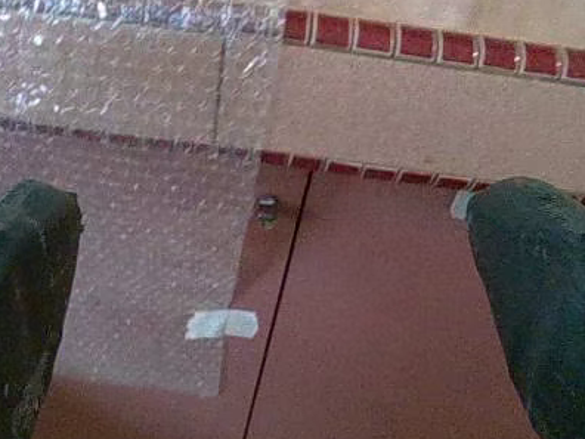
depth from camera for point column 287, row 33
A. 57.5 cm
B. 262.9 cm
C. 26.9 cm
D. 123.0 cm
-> C. 26.9 cm
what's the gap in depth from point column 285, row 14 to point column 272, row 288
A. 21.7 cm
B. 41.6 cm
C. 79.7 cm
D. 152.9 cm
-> A. 21.7 cm
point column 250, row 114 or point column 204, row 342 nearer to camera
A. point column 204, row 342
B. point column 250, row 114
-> B. point column 250, row 114
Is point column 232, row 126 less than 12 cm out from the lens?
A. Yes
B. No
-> B. No
